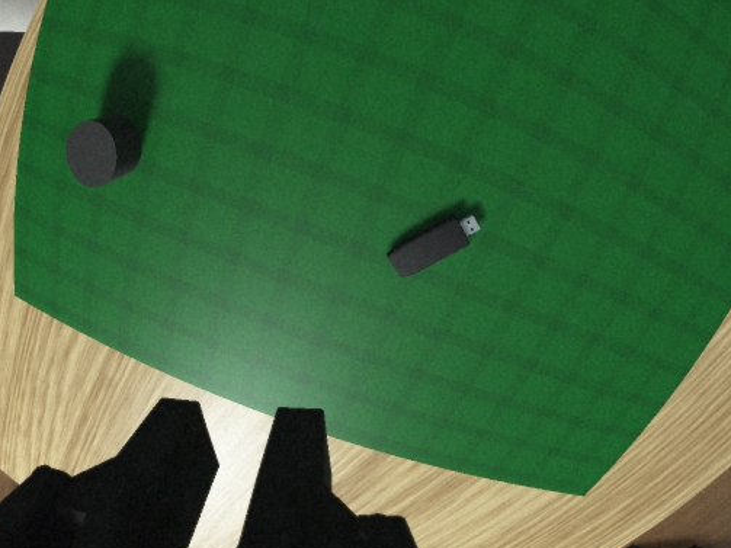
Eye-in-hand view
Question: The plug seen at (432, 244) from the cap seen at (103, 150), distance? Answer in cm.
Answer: 14.6

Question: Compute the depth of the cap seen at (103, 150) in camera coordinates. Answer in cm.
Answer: 16.3

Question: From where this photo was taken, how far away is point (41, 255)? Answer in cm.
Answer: 21.1

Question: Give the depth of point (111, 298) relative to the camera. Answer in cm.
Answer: 21.9

